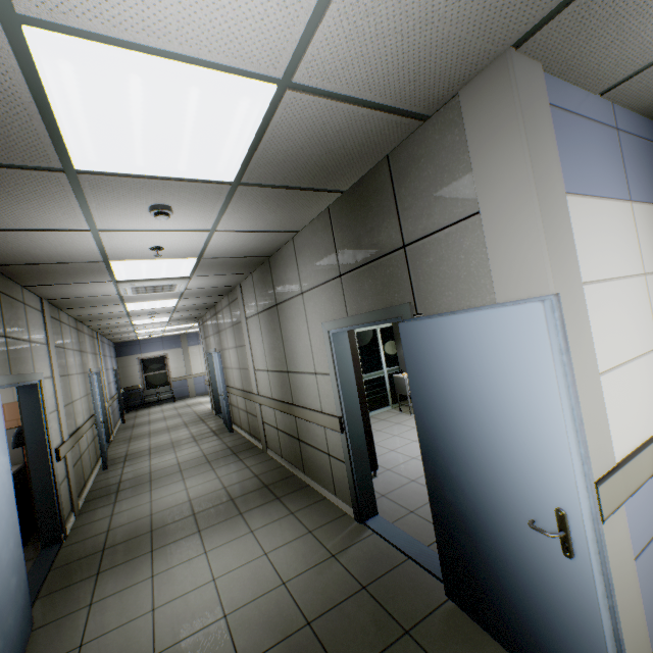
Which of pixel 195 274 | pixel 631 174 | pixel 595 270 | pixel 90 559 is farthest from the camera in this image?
pixel 195 274

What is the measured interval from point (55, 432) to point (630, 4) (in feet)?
22.0

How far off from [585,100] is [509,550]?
2.71 m

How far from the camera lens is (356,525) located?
3.47 metres

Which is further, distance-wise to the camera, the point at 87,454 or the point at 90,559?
the point at 87,454

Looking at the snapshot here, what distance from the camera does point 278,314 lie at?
483 centimetres

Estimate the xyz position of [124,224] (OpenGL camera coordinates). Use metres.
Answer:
(-1.75, 0.88, -2.84)

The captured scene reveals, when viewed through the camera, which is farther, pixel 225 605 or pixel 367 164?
pixel 225 605

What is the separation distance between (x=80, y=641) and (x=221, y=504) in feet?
6.44

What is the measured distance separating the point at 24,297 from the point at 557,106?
226 inches

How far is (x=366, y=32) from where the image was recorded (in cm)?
138

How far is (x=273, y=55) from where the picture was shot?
141cm

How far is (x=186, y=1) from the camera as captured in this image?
1140 millimetres

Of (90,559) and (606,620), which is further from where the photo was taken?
(90,559)

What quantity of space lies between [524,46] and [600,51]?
494mm

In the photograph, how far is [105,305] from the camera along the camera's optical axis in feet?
20.4

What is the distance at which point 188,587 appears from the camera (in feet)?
9.76

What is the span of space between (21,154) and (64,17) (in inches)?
38.6

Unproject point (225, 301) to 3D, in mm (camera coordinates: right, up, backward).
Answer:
(-2327, 579, -7559)

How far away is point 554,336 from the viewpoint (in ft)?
4.81

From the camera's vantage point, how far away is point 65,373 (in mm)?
5633

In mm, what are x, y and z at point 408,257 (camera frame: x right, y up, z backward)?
(603, 506, -2396)

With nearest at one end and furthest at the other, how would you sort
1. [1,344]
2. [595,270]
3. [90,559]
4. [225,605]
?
[595,270] < [225,605] < [1,344] < [90,559]
